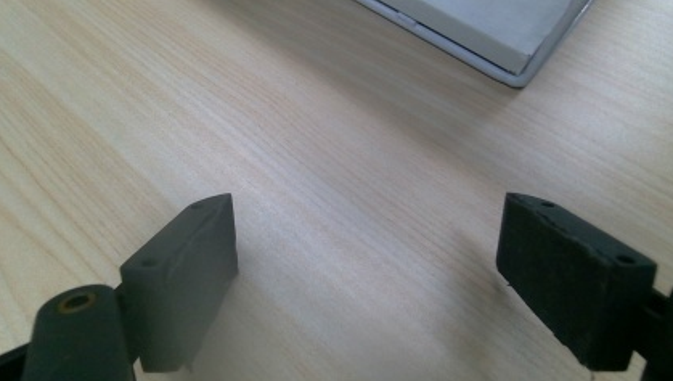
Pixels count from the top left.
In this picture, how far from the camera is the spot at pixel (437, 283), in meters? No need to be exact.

about 0.10 meters

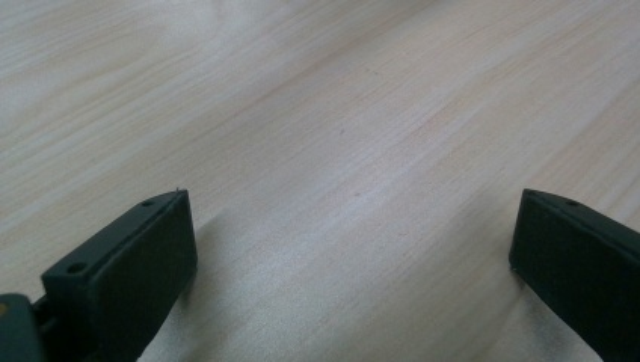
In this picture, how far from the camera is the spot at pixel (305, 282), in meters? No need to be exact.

about 0.12 meters

